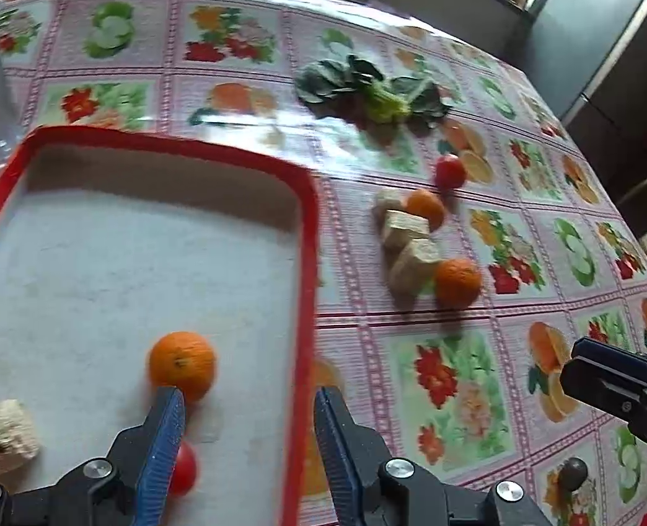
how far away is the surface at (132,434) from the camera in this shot approx. 7.9 cm
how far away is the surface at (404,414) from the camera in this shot approx. 21.9 cm
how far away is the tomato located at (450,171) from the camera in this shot approx. 33.6 cm
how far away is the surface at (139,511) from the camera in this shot approx. 5.9 cm
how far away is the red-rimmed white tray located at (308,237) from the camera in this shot approx. 23.8 cm
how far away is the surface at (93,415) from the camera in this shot approx. 15.4 cm
